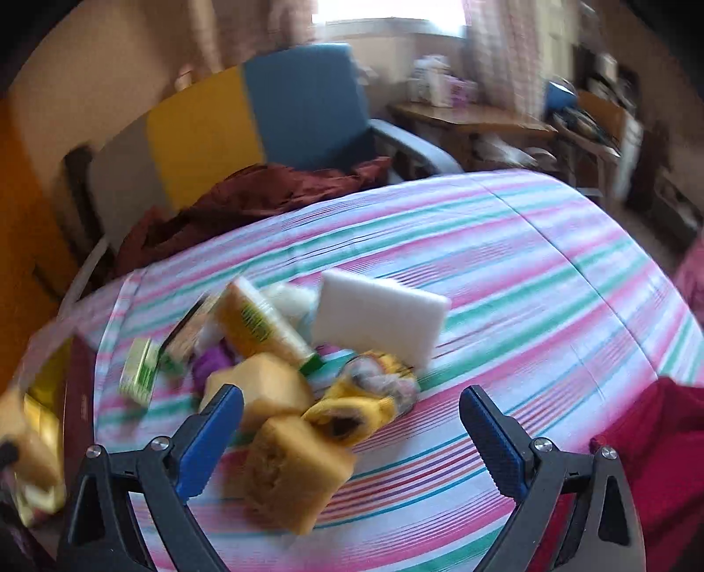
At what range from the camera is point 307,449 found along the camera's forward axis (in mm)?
138

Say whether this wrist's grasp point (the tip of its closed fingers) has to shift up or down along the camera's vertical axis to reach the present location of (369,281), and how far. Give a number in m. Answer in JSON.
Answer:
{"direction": "up", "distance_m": 0.056}

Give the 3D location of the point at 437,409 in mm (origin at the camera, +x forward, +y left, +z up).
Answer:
(190, -66, -78)

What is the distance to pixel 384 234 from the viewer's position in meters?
0.339

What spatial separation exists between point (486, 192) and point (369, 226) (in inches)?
8.59

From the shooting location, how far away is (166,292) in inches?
13.50

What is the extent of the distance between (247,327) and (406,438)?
0.151 meters

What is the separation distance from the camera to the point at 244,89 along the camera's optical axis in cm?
61.6

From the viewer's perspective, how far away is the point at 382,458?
17.2 centimetres

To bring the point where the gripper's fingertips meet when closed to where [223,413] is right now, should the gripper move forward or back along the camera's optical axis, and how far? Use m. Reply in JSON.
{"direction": "back", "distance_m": 0.038}

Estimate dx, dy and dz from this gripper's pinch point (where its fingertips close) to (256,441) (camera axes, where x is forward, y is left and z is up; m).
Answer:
(0.020, 0.060, -0.047)

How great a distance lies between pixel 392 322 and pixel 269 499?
0.152 metres

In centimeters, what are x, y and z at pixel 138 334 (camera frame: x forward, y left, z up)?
(29.5, 29.9, -3.7)

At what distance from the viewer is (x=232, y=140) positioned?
2.310ft

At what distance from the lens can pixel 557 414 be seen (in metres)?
0.160

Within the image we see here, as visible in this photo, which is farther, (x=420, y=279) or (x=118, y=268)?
(x=118, y=268)

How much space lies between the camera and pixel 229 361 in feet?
0.706

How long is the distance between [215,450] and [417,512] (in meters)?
0.141

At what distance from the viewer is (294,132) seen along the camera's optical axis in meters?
0.738

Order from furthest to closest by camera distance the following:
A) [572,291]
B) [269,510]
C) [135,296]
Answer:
[135,296], [572,291], [269,510]

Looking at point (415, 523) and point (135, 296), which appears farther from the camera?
point (135, 296)

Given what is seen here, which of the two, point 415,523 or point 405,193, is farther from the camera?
point 405,193

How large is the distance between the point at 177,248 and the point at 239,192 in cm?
17.3

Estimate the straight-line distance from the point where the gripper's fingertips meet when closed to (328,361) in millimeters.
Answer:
108

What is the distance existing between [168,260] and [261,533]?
448 mm

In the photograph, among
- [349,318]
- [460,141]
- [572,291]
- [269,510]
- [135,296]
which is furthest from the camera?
[460,141]

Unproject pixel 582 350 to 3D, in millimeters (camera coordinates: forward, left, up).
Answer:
(188, -224, -41)
